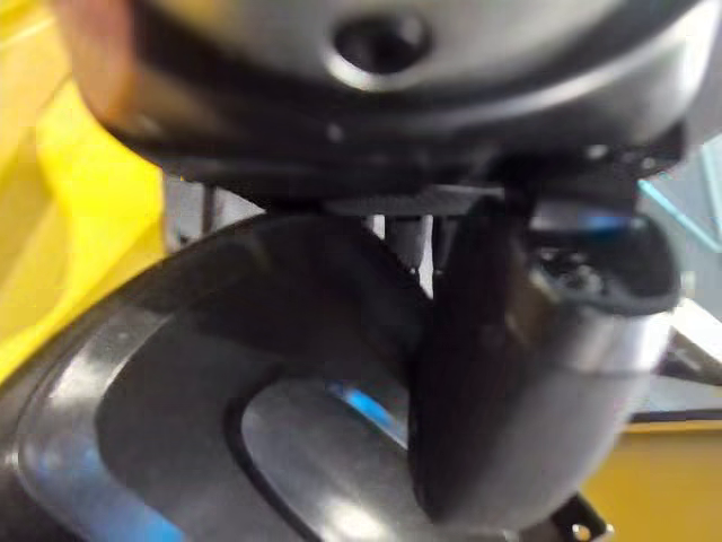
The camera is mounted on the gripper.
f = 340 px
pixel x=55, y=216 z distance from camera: 27.0 centimeters
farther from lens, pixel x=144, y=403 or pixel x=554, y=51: pixel x=144, y=403
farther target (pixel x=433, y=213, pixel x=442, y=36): pixel x=433, y=213
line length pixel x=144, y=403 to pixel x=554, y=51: 10.0 centimeters
